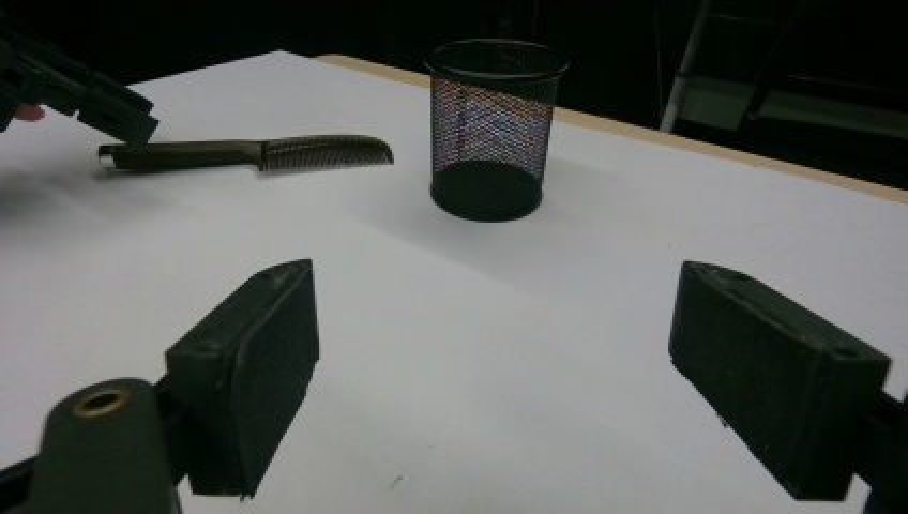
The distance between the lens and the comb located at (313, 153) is 373 millimetres.
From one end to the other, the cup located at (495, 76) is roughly 124 millimetres.
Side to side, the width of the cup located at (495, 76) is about 75 millimetres.
